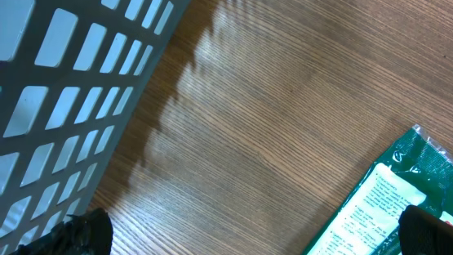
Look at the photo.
1. side-to-side offset of the grey slotted basket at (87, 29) from fingertips
Left by 9.3 cm.
2. What is the distance between the camera and the grey slotted basket?
Approx. 14.0 cm.
3. Based on the wrist camera, what up or down move of the end effector aligns it with the grey slotted basket?
Up by 5.8 cm.
